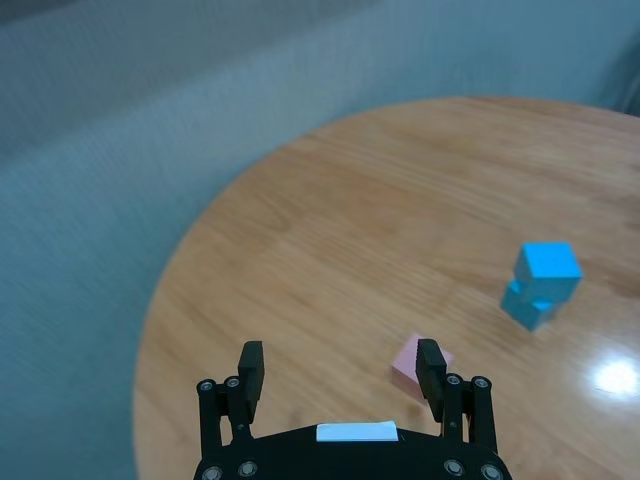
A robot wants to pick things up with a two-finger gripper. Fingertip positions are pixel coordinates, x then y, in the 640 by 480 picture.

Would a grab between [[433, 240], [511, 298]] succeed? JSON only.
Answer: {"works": false, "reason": "finger_hits_object"}

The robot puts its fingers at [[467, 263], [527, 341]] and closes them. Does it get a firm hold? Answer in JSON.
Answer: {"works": false, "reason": "slips"}

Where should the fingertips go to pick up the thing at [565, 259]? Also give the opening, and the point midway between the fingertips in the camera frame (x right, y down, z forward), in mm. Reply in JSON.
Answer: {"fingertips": [[494, 271], [585, 308]], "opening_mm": 62, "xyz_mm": [160, 32, 281]}

